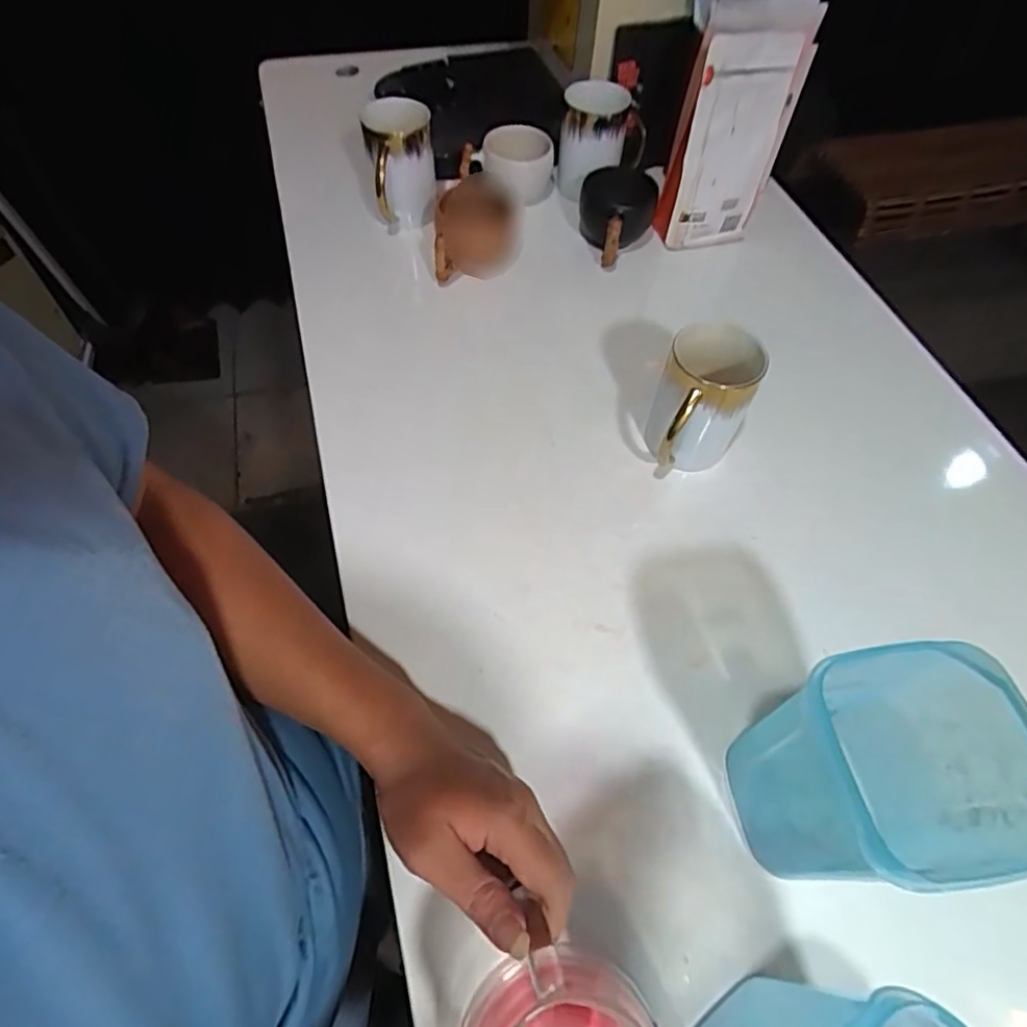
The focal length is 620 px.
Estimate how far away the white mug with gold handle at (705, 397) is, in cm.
50.3
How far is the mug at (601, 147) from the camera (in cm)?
72.3
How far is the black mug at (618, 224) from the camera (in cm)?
68.9
